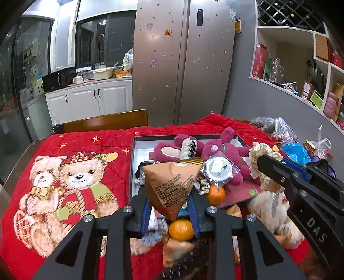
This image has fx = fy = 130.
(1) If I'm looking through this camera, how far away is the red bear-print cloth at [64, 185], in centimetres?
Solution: 22.4
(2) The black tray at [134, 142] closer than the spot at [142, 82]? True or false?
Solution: true
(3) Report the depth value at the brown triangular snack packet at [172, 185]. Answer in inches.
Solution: 3.6
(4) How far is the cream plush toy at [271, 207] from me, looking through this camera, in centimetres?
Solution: 16.3
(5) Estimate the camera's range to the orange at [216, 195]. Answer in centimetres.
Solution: 21.0
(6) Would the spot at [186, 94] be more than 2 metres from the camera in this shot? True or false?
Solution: false
